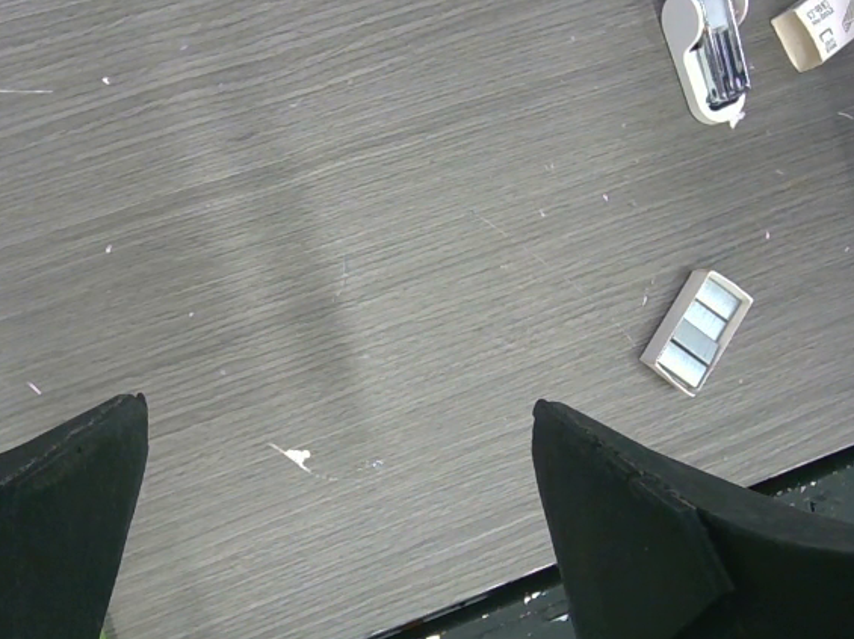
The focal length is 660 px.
What's the camera's distance to the box @ column 850, row 2?

about 317 mm

What's the camera's distance to the stapler @ column 703, row 12?

about 300 mm

is the box @ column 850, row 2 more right than the gripper fingers

yes

The stapler @ column 703, row 12 on the left side of the tool?

no

